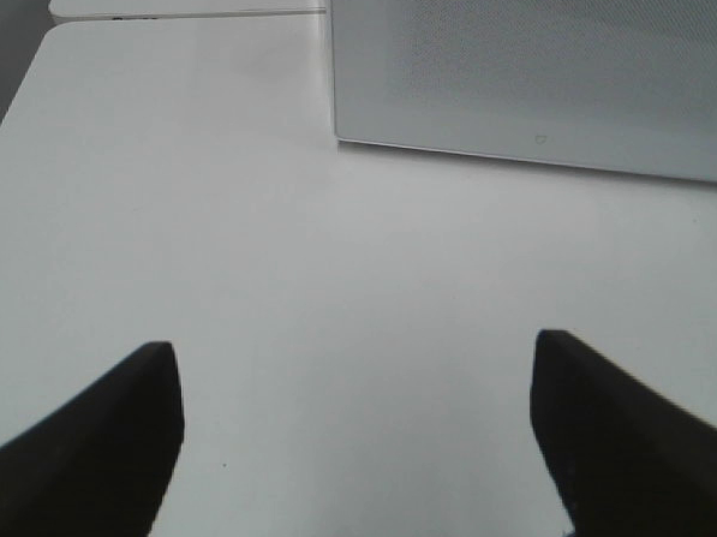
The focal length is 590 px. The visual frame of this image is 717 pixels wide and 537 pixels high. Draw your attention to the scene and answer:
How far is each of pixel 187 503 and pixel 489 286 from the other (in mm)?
245

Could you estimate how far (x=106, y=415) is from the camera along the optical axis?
0.299ft

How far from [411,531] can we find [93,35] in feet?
2.005

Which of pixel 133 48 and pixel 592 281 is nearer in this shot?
pixel 592 281

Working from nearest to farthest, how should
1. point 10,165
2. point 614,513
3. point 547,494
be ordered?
point 614,513 → point 547,494 → point 10,165

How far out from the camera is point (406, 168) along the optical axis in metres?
0.518

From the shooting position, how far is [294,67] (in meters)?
0.613

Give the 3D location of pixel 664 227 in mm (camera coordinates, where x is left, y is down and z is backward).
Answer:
(-242, -33, -470)

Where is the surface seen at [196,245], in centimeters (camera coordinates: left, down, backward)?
(12.8, -1.8, -46.8)

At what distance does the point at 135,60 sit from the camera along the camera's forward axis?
62.6 cm

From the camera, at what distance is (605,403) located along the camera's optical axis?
0.092 metres

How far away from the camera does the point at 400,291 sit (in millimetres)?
438

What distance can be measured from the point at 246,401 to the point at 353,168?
0.227 metres

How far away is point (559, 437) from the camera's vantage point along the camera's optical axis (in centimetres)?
11.1

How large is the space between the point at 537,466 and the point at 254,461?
16.8cm

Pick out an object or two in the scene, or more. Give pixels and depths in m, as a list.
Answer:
- white table [339,248]: 0.464 m

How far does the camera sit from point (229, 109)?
0.573 m

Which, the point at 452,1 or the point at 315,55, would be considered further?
the point at 315,55
